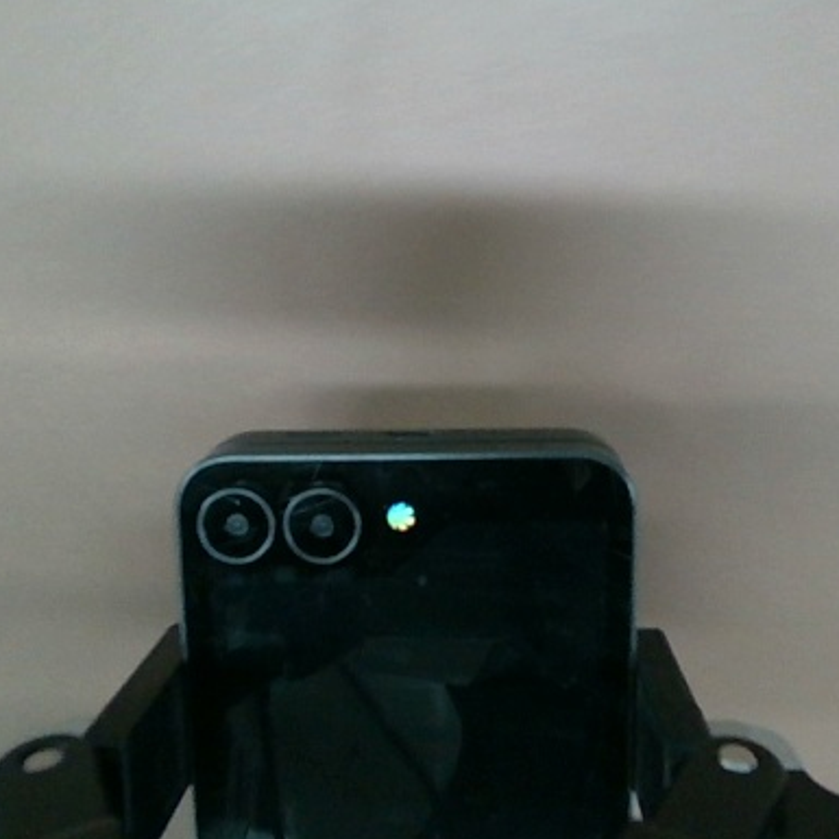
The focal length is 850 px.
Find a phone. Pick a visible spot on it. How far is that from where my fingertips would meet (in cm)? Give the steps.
Where the fingertips would meet: at (415, 658), depth ≈ 16.4 cm
Phone: at (410, 635), depth ≈ 13.1 cm
Forward = object depth - fingertip depth = 13.1 - 16.4 = -3.3 cm
Right of the fingertips ≈ 0.1 cm
Down from the fingertips ≈ -1.6 cm
Total distance = √(forward² + right² + down²) = √((-3.3)² + 0.1² + (-1.6)²) = 3.7 cm
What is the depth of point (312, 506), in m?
0.13
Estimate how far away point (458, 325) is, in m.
0.20
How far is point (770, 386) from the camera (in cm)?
20.0
